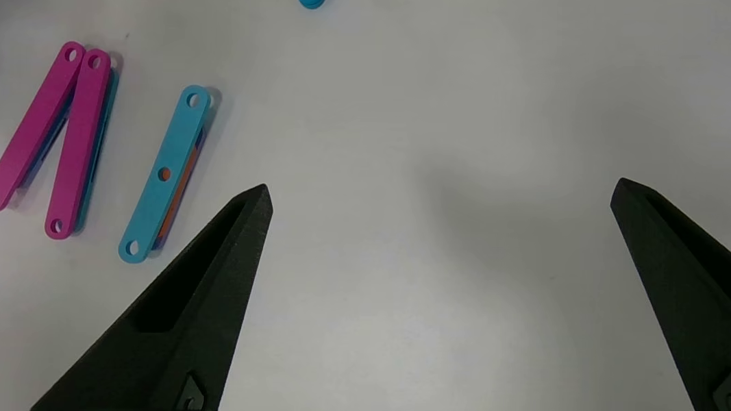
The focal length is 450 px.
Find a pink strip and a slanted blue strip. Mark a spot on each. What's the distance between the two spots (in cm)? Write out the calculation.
Pink strip: pixel (25, 145), depth: about 30.0 cm
Slanted blue strip: pixel (189, 116), depth: about 27.9 cm
Gap across the image: about 12.3 cm
Depth gap = 30.0 - 27.9 = 2.1 cm
Distance = sqrt(gap across the image^2 + depth gap^2) = sqrt(12.3^2 + 2.1^2) = 12.5 cm
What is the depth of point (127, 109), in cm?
30.1
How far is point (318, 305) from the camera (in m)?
0.263
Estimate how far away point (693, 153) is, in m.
0.235
